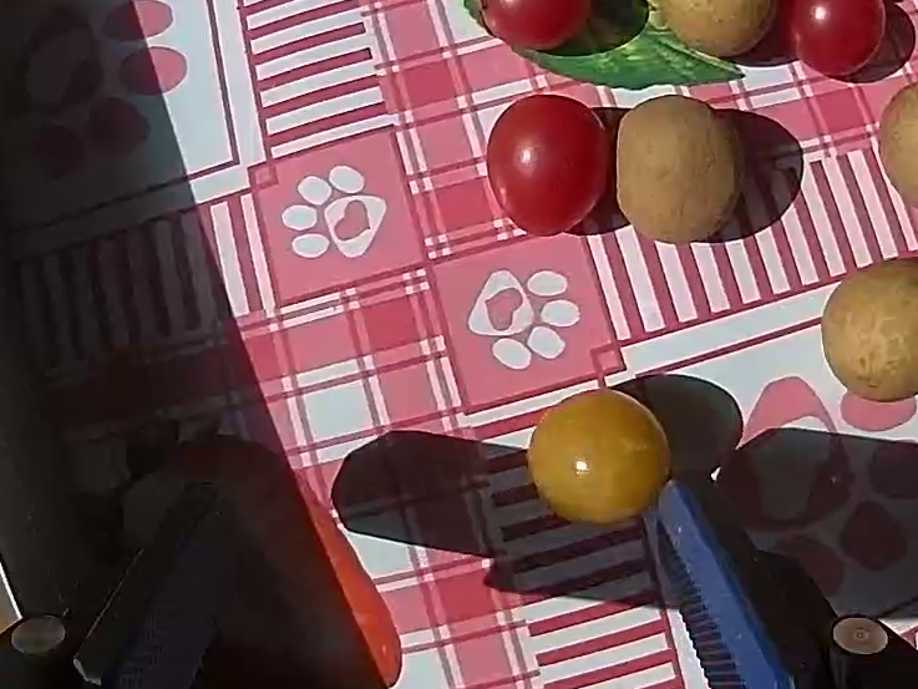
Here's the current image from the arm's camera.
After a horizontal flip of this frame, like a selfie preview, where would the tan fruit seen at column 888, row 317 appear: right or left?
Left.
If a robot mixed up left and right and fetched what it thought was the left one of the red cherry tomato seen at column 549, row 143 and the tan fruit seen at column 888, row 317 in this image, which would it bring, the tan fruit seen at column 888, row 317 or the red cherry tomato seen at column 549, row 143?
The tan fruit.
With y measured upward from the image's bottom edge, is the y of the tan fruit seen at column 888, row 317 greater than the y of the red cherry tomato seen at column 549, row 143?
No.
